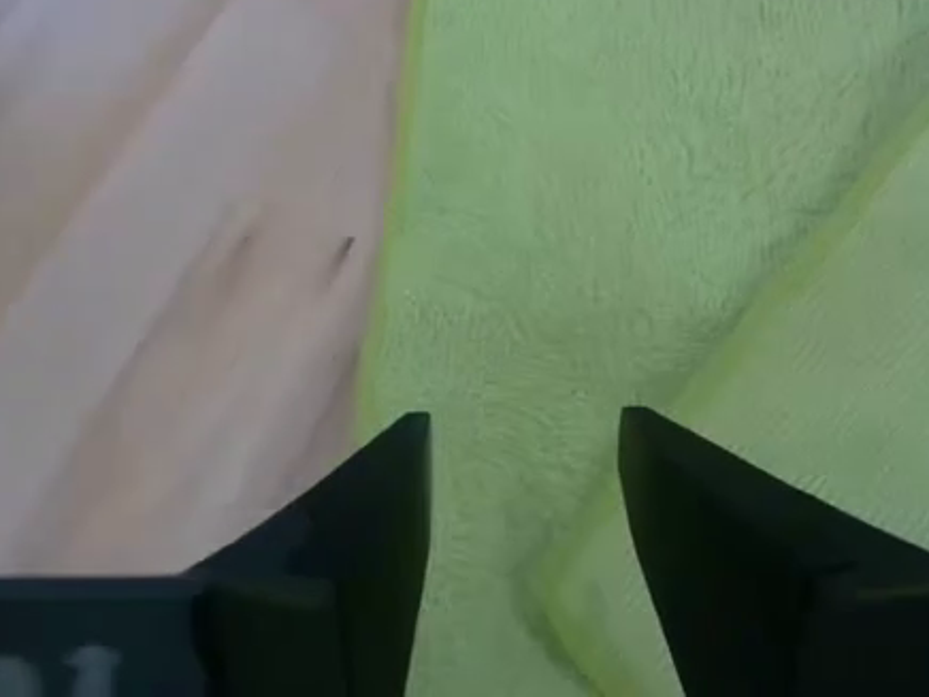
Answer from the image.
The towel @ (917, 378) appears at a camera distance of 14.4 centimetres.
